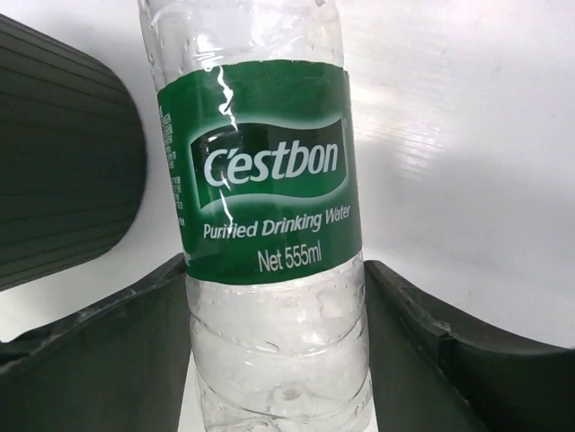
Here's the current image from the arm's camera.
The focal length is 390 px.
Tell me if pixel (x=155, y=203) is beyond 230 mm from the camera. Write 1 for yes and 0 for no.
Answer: 1
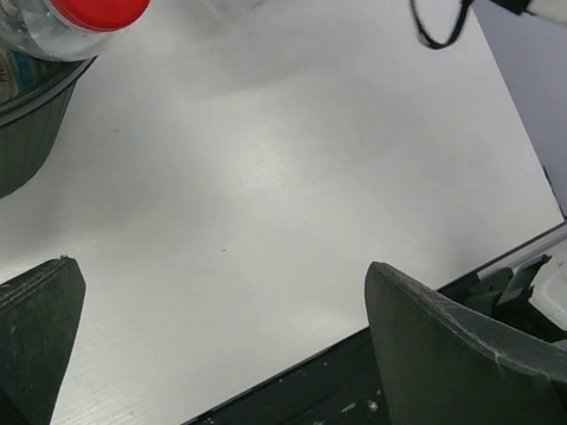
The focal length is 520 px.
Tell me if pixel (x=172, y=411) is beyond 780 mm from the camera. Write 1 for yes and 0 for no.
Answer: 0
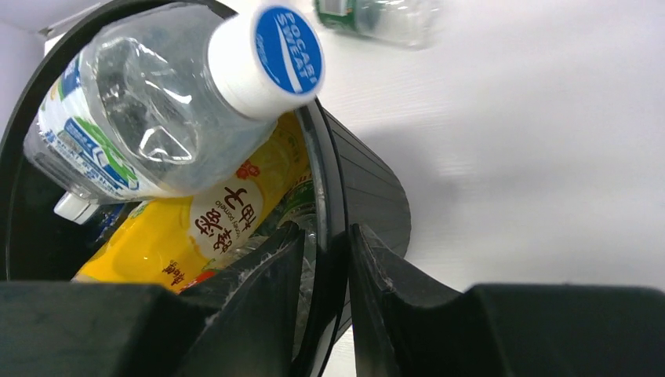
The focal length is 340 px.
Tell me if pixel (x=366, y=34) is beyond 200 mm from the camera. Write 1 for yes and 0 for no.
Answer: 1
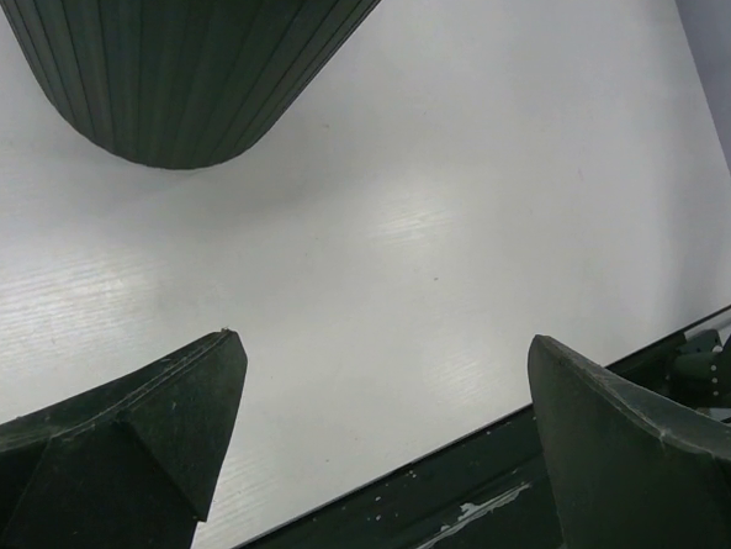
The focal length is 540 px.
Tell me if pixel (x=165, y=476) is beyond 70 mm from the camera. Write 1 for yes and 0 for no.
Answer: 1
